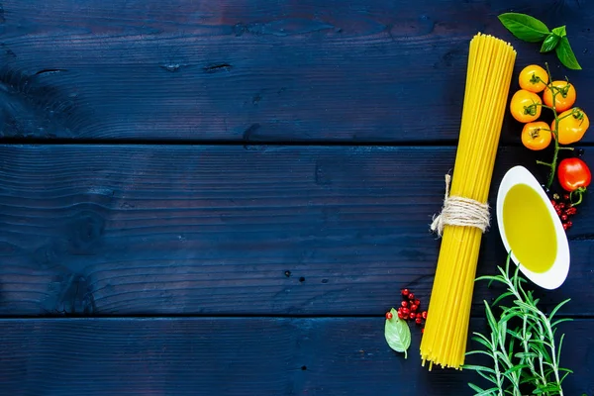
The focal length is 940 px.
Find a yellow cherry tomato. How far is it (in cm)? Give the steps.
Location: (571, 126)
Edge pixels: (559, 142), (582, 110)
Size in the image = sqrt((582 - 559)^2 + (142 - 110)^2) = 39 px
Physical size: about 3.0 cm
Depth = focal length * physical size / size in the image = 940 * 3.0 / 39 = 72.3 cm
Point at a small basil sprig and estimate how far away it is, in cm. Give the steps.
Location: (542, 35)
Edge pixels: (501, 14), (580, 66)
Size in the image = sqrt((580 - 501)^2 + (66 - 14)^2) = 95 px
Physical size: about 7.5 cm
Depth = focal length * physical size / size in the image = 940 * 7.5 / 95 = 74.2 cm
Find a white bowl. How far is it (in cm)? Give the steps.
Location: (561, 237)
Edge pixels: (511, 168), (558, 286)
Size in the image = sqrt((558 - 511)^2 + (286 - 168)^2) = 127 px
Physical size: about 9.8 cm
Depth = focal length * physical size / size in the image = 940 * 9.8 / 127 = 72.5 cm
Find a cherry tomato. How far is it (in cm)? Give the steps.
Location: (574, 178)
Edge pixels: (571, 158), (578, 204)
Size in the image = sqrt((578 - 571)^2 + (204 - 158)^2) = 47 px
Physical size: about 3.6 cm
Depth = focal length * physical size / size in the image = 940 * 3.6 / 47 = 72.0 cm
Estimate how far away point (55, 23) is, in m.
0.742
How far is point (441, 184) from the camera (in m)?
0.747
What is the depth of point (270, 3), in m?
0.745
